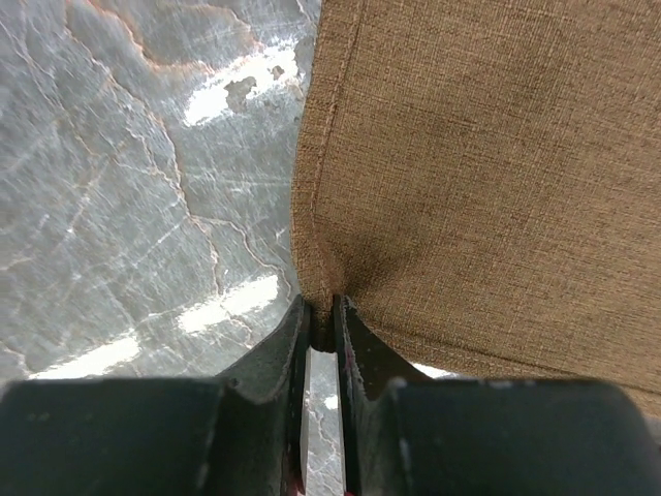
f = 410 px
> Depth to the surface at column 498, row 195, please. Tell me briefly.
5.3 in, roughly.
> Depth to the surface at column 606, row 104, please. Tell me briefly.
4.9 in, roughly.
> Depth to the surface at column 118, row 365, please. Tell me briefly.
6.5 in, roughly.
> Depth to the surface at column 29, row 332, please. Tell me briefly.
6.4 in, roughly.
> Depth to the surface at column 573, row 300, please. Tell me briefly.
5.7 in, roughly.
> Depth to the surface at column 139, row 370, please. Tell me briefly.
6.6 in, roughly.
